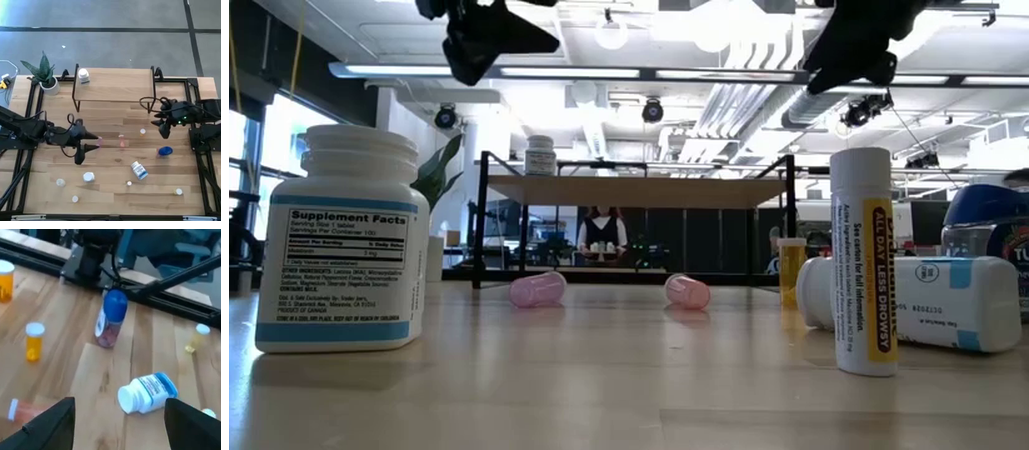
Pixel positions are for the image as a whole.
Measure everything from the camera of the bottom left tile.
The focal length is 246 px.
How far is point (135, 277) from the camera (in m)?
0.671
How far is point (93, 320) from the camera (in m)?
0.519
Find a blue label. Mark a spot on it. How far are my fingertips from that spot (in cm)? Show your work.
Where the fingertips would meet: pixel (125, 410), depth ≈ 11.0 cm
Blue label: pixel (146, 392), depth ≈ 36.3 cm
Ahead = object depth − fingertip depth = 36.3 − 11.0 = 25.3 cm
Right of the fingertips ≈ 5.5 cm
Down from the fingertips ≈ 1.9 cm
Total distance = √(ahead² + right² + down²) = √(25.3² + 5.5² + 1.9²) = 26.0 cm
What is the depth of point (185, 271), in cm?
55.2
